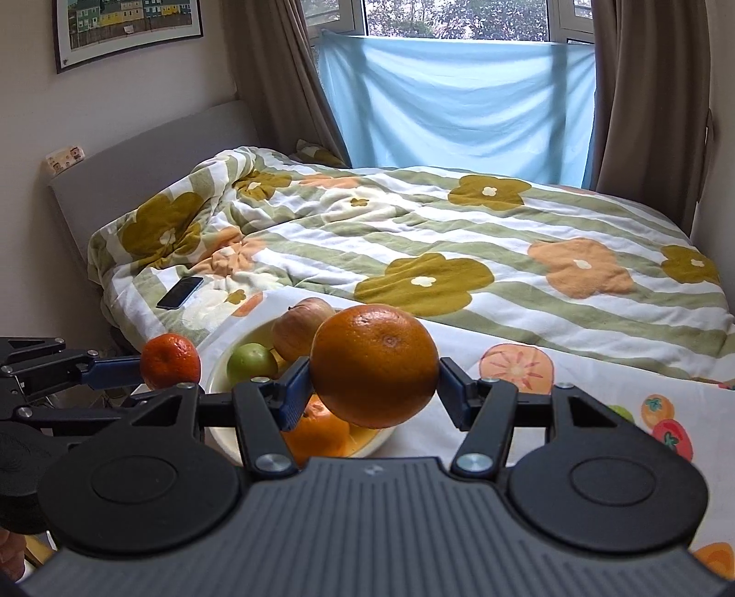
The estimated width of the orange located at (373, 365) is 4.8 cm.
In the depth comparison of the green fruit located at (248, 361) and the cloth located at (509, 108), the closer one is the green fruit.
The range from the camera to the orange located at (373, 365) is 11.6 cm.
